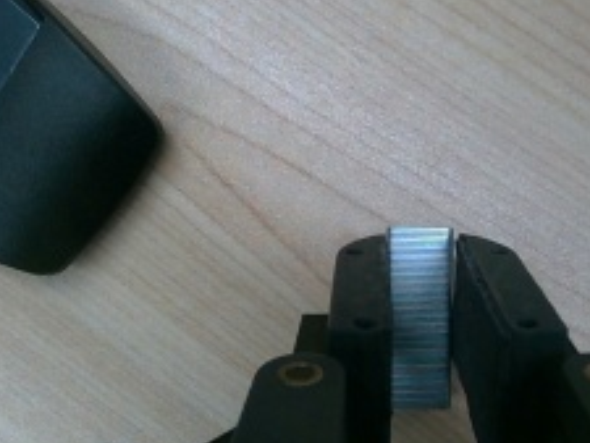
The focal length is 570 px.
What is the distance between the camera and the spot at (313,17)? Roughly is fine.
About 125 millimetres.

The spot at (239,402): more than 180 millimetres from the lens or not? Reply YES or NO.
NO.

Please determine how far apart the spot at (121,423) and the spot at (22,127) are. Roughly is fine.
About 62 millimetres.

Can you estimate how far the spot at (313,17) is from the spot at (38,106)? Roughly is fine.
About 58 millimetres.

